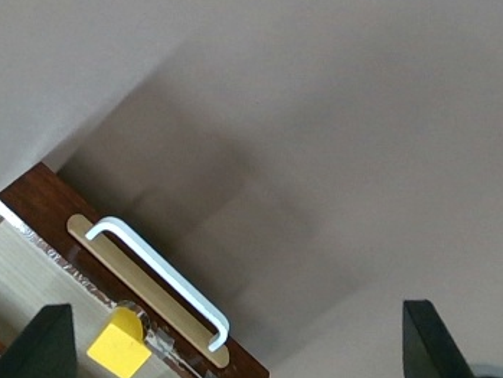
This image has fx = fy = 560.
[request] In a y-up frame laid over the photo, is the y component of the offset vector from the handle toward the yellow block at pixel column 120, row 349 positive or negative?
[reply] negative
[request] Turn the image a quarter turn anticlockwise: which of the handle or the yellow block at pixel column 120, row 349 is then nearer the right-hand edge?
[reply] the yellow block
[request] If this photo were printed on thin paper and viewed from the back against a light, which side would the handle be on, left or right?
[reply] right
